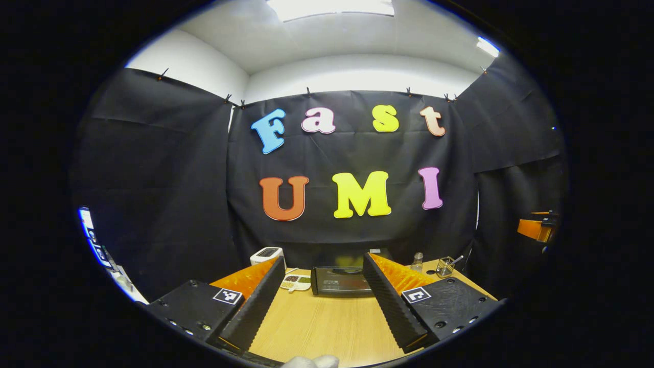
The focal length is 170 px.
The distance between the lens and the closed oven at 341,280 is 53.7 cm.
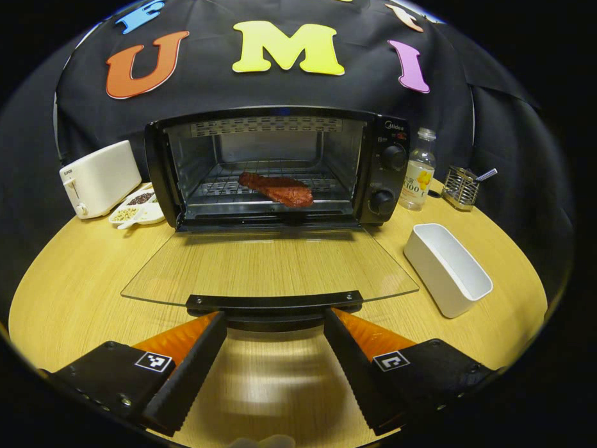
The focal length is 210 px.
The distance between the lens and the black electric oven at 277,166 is 43.7 cm.
